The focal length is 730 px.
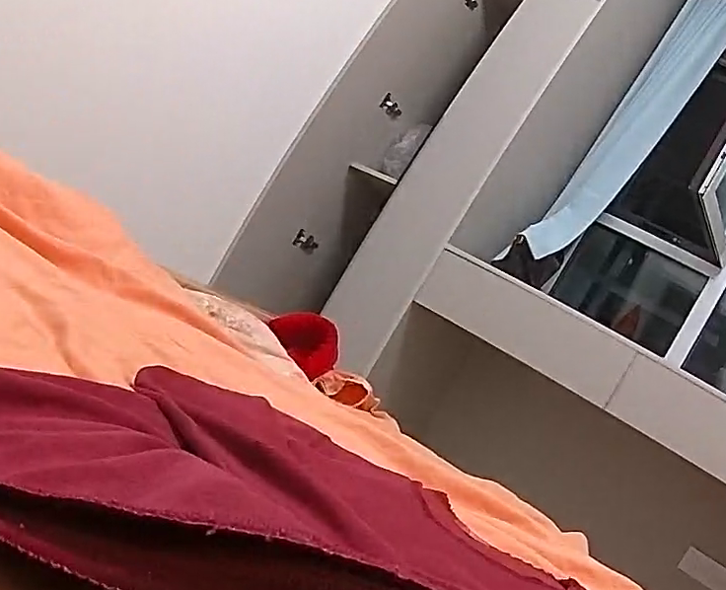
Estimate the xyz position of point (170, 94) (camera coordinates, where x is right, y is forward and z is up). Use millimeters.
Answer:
(-560, 2009, 593)

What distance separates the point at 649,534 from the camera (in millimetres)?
2174

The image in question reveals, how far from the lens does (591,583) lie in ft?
2.153

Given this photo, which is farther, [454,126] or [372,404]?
[454,126]

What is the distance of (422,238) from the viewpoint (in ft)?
7.562

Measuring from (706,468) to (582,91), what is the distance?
1393mm

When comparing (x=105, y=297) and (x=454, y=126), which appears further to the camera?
(x=454, y=126)

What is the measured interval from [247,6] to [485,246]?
1.107m

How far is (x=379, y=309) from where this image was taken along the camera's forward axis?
229.9cm

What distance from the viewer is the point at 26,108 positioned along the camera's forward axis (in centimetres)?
171.5

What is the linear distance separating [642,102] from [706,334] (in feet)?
3.017

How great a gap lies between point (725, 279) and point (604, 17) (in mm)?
1053

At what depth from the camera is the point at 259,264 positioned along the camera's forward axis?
249.7 centimetres

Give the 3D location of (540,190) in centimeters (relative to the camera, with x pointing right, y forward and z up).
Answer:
(60.7, 251.0, 37.9)

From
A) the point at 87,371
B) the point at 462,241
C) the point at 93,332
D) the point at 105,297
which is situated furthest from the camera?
the point at 462,241

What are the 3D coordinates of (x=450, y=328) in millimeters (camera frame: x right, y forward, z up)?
(297, 2486, -112)

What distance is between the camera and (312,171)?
8.137 feet

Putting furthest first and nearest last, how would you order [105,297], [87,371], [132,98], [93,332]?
1. [132,98]
2. [105,297]
3. [93,332]
4. [87,371]

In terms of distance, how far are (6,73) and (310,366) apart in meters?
1.085

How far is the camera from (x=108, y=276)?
2.659ft

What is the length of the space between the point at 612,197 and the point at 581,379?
830 millimetres

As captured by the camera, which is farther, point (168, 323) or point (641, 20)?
point (641, 20)

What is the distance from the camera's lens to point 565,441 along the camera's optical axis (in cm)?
240.6
